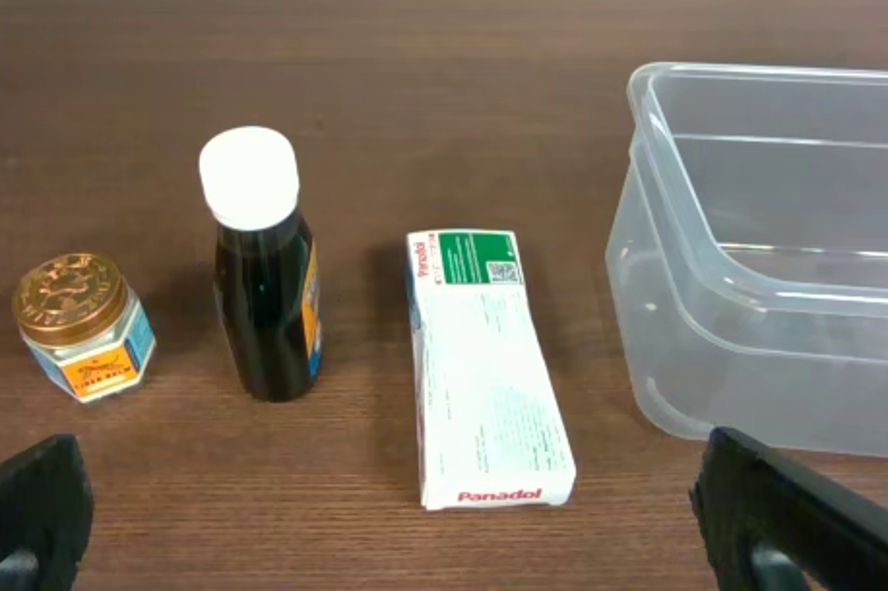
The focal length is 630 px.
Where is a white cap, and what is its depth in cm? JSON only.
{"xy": [249, 167], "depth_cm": 19.6}
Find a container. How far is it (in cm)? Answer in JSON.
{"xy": [813, 243], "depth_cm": 32.3}
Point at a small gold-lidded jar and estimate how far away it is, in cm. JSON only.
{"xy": [84, 328], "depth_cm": 22.9}
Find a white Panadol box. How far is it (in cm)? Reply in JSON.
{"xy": [495, 446], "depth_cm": 21.9}
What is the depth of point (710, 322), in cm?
20.3
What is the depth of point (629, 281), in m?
0.286
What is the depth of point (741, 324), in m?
0.196
